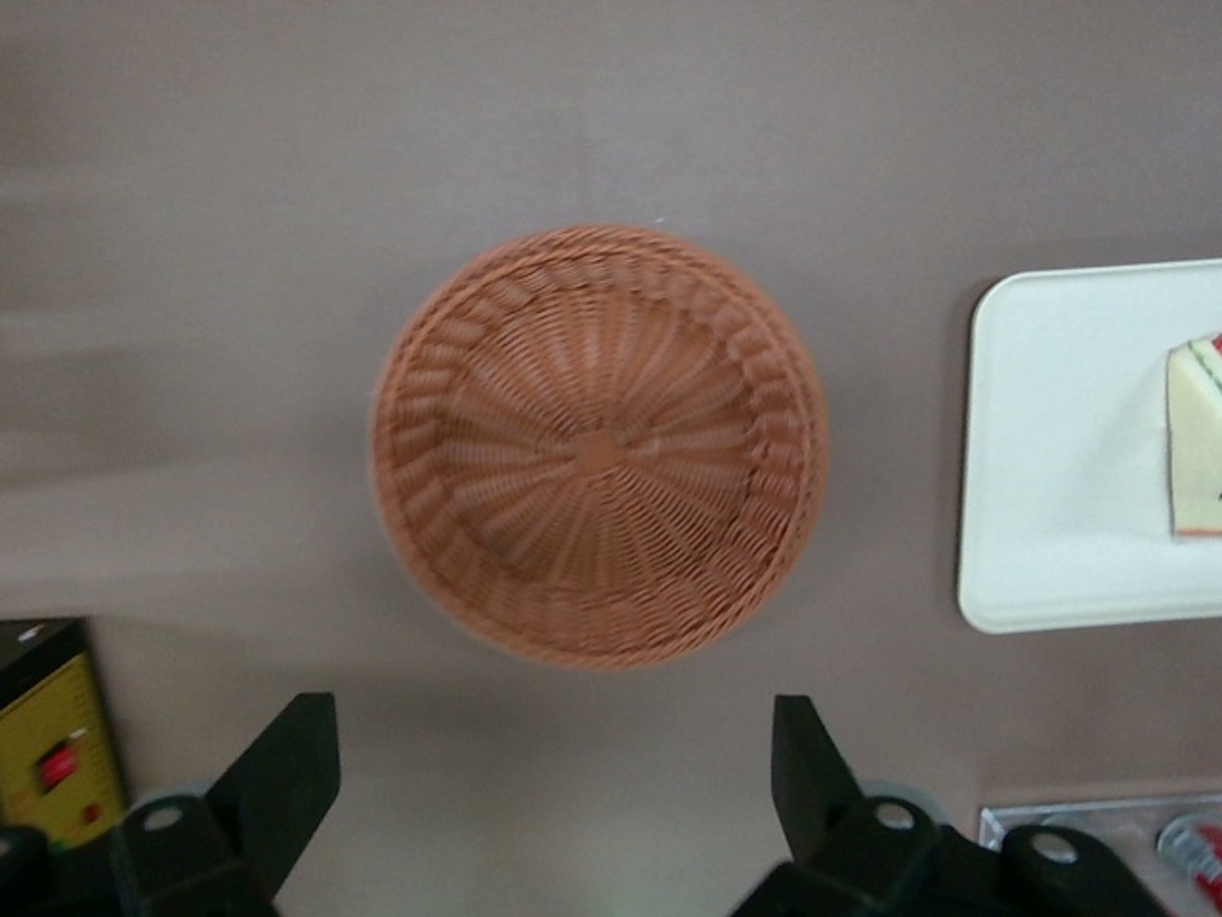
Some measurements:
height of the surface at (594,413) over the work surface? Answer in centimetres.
1.6 cm

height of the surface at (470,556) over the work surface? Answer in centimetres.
2.4 cm

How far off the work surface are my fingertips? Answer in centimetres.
37.0 cm

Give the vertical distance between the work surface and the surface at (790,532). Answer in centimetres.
5.7 cm

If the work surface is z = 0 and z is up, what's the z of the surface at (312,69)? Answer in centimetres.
0.0 cm

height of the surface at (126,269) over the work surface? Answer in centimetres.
0.0 cm

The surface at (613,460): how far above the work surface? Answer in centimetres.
1.6 cm

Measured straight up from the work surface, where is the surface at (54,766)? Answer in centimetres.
6.5 cm

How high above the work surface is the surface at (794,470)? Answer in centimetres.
4.8 cm

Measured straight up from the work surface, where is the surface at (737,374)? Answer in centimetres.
1.5 cm

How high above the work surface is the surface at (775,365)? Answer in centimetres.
5.2 cm

